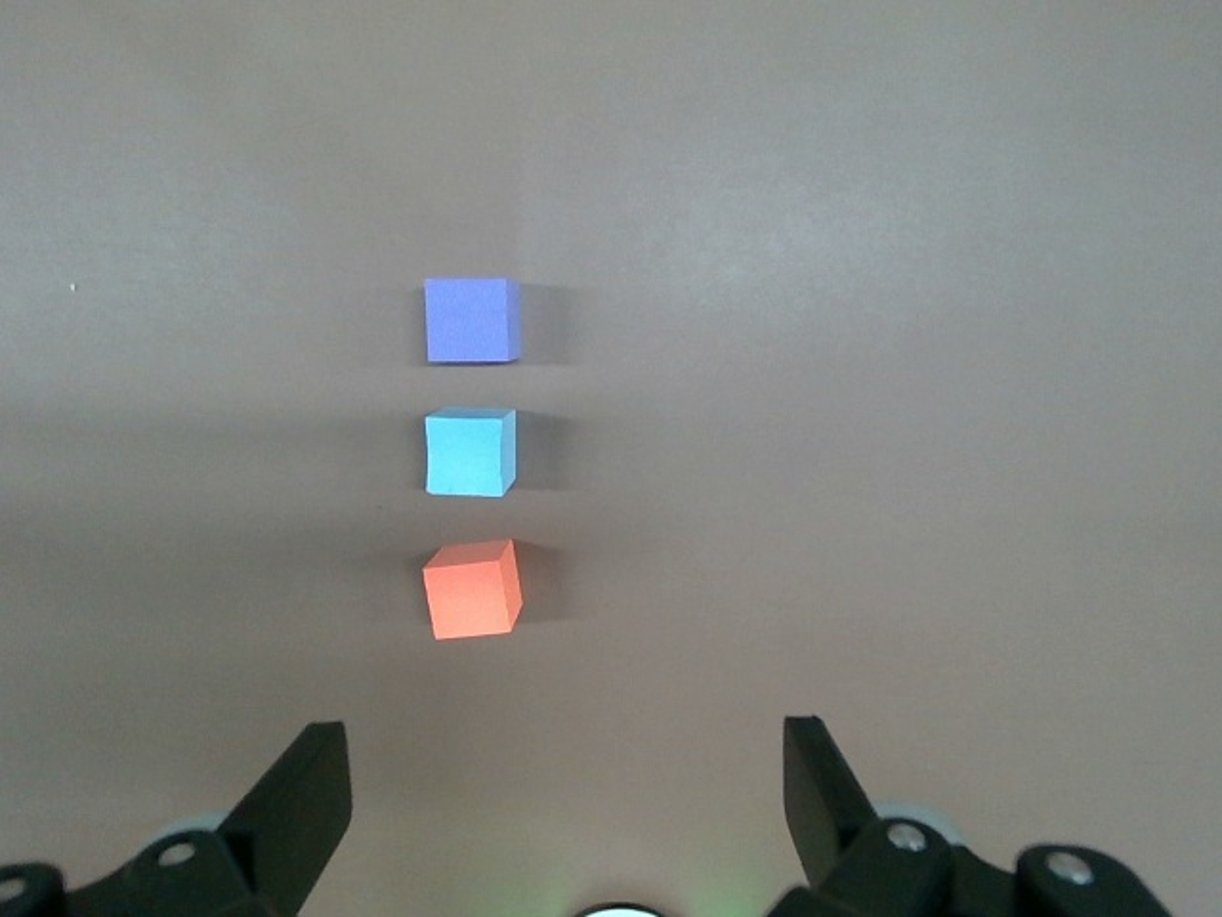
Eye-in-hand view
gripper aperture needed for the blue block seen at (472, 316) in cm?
6.6
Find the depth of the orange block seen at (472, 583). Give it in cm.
58.2
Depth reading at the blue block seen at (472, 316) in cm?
53.5
